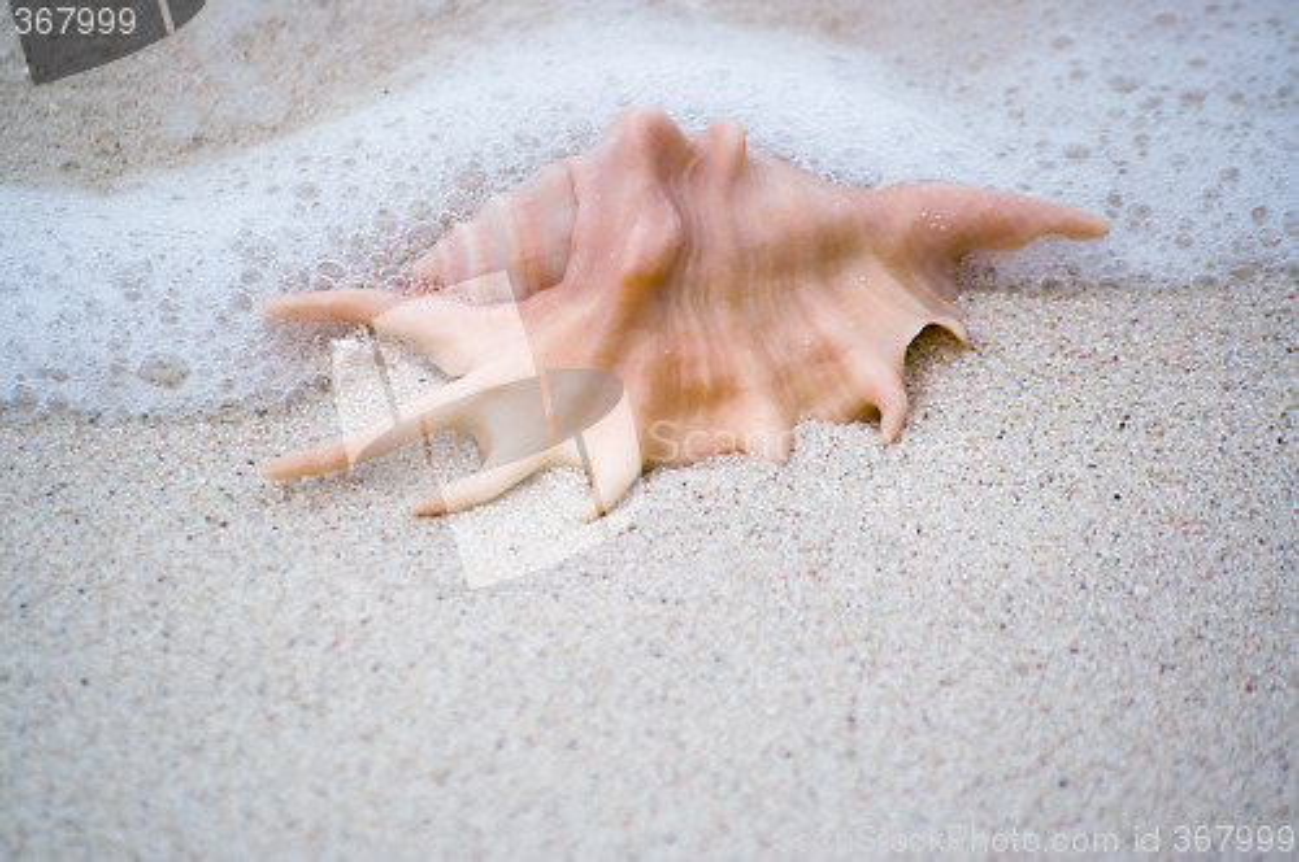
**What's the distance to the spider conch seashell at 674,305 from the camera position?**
approx. 21.1 centimeters

